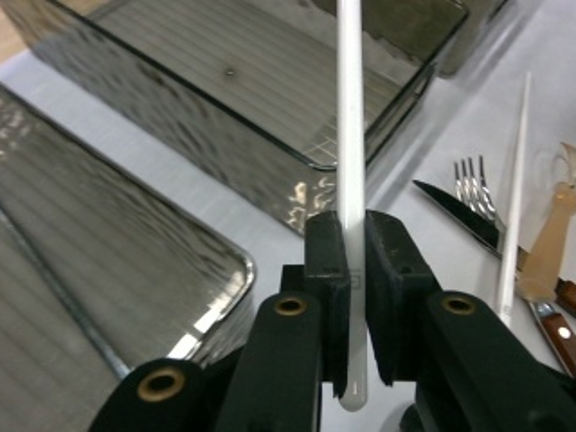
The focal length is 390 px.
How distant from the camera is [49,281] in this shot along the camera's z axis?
20.9cm

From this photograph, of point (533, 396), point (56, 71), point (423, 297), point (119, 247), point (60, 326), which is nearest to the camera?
point (533, 396)

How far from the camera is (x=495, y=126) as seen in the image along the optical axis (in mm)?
279

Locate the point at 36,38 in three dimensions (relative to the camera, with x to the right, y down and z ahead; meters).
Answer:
(-0.162, -0.115, 0.265)

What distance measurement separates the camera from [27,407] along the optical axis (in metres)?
0.187

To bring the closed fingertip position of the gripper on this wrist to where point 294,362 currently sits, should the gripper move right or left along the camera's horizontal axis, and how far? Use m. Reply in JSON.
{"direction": "left", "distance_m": 0.018}

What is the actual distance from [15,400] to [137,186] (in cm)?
12.0

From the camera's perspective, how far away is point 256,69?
29.5cm

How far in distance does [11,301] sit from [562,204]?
1.043ft

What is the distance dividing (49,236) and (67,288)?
34 millimetres

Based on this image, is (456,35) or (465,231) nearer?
(456,35)

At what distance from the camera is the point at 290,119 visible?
0.896 ft

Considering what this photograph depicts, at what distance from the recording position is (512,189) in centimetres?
25.1

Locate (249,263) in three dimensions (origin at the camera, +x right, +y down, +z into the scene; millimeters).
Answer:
(-14, 17, 144)

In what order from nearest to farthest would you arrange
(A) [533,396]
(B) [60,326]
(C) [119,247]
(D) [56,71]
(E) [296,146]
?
(A) [533,396]
(B) [60,326]
(C) [119,247]
(E) [296,146]
(D) [56,71]

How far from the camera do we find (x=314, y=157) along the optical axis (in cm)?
25.8

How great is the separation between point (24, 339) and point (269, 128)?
0.180m

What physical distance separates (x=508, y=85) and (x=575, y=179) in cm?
9.2

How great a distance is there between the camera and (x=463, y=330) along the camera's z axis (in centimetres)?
5.9

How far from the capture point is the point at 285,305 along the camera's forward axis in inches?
2.70

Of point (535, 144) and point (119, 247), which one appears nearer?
point (119, 247)

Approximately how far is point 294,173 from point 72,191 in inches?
5.67

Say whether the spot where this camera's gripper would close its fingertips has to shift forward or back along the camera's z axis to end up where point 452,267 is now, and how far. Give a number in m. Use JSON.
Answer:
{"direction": "forward", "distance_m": 0.115}

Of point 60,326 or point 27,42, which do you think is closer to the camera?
point 60,326

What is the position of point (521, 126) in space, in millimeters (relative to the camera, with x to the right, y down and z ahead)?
(174, -67, 277)

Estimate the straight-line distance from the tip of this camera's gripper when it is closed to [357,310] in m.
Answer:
0.026

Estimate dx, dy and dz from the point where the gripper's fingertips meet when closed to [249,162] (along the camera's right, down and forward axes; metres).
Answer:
(-0.038, -0.035, 0.091)
